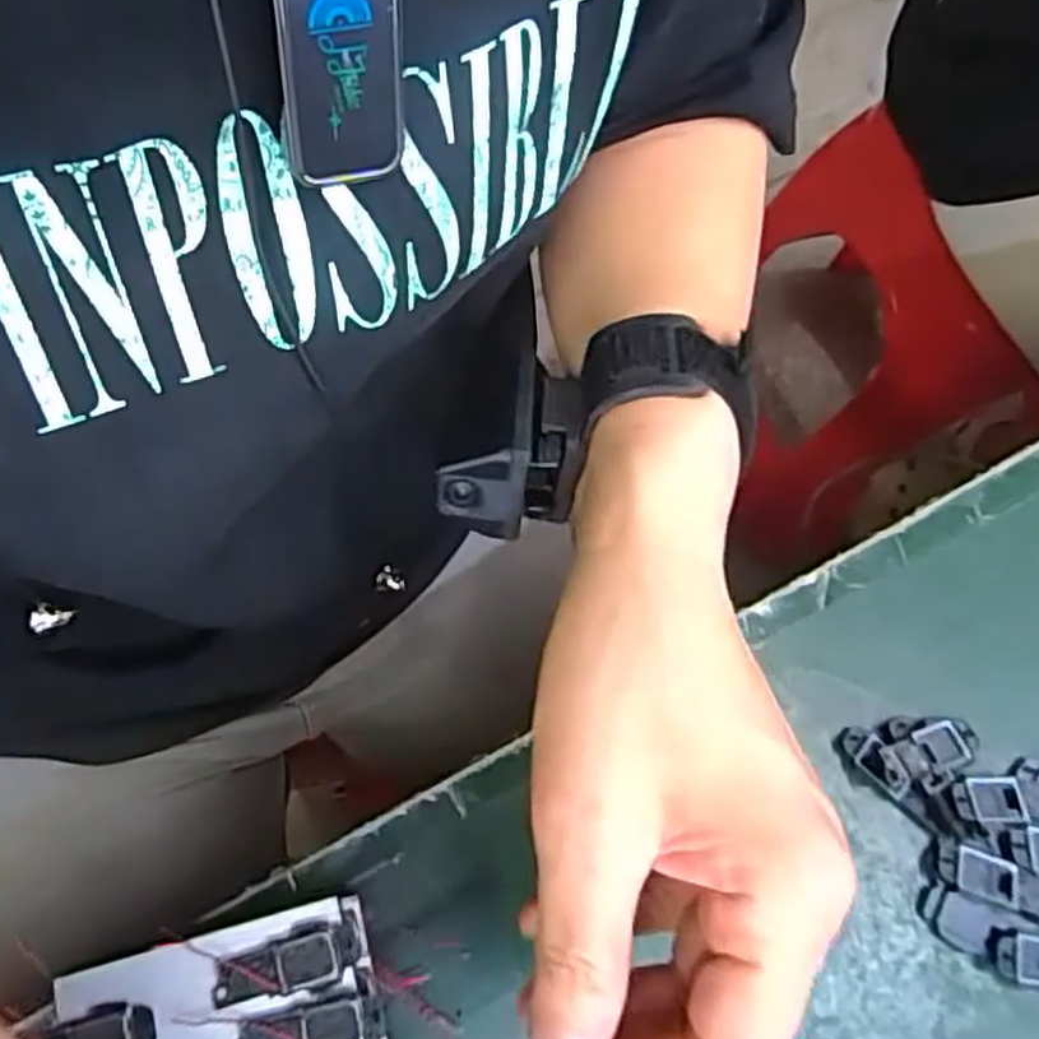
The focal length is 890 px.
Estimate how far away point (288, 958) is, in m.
0.243
